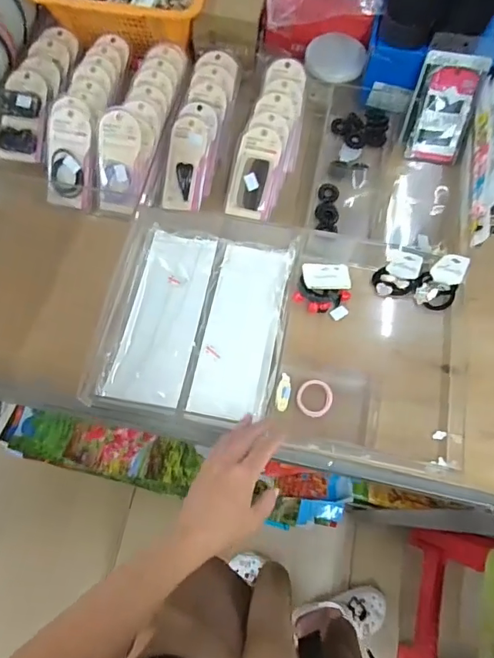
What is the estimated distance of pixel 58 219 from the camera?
2.385 ft

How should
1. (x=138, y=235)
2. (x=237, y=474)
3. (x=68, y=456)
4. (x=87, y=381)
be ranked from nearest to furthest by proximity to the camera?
(x=237, y=474) < (x=87, y=381) < (x=138, y=235) < (x=68, y=456)

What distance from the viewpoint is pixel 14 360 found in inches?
26.04

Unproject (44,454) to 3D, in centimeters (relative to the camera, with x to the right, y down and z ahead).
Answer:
(-46.5, 28.9, 107.7)

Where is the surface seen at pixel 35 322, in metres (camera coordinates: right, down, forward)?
(-0.309, -0.010, 0.685)

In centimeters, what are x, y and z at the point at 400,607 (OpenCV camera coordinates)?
(36.8, 66.9, 112.5)

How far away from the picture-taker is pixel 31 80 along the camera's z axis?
72.1cm

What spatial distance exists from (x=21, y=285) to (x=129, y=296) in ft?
0.568

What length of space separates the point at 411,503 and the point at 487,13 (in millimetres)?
878

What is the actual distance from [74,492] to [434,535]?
875 mm

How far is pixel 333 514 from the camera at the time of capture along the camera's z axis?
1.052 meters

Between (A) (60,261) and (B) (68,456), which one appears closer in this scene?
(A) (60,261)

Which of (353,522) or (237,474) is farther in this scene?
(353,522)

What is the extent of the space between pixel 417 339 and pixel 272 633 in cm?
40.8

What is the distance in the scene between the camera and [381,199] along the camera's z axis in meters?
0.738

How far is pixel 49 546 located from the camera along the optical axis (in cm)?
112.9

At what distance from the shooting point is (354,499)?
3.370 ft

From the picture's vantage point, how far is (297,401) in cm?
62.0

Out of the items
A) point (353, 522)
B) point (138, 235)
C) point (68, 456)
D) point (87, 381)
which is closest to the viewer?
point (87, 381)

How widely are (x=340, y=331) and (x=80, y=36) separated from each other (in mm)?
662

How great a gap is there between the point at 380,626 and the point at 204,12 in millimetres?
1321

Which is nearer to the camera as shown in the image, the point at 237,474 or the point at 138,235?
the point at 237,474

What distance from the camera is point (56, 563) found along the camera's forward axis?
1119 millimetres
